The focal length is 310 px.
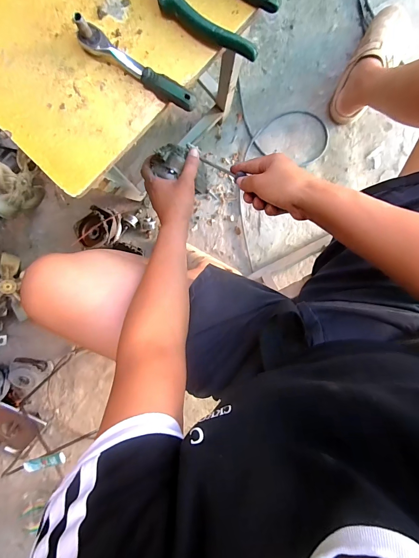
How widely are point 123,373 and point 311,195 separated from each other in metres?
0.279

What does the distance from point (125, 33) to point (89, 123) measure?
0.109m

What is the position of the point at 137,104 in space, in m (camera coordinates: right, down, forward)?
(-0.087, -0.211, 0.373)

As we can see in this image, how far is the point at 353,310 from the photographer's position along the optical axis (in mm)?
380

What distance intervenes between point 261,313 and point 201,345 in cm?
8.8

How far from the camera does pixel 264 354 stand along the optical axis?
37.0 cm

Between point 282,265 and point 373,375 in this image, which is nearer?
point 373,375

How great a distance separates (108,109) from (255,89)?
52.7 cm

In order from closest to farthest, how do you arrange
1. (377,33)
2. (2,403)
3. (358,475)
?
(358,475)
(377,33)
(2,403)

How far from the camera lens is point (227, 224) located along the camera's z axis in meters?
0.814

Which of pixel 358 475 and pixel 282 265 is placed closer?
pixel 358 475

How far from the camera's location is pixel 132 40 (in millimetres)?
361

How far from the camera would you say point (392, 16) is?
656 mm

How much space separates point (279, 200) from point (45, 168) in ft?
0.952

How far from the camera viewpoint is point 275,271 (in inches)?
31.29

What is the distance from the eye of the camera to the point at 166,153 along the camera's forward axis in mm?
495

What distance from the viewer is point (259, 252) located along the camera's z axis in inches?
32.15

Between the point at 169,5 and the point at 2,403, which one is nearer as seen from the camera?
the point at 169,5

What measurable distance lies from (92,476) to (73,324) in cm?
24.3

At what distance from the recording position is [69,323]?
1.362ft

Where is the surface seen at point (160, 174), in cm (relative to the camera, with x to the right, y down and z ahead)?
(-8.1, -17.3, 51.0)

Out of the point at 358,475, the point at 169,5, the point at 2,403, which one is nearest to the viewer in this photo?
the point at 358,475

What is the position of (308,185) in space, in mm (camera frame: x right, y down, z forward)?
(112, -106, 349)
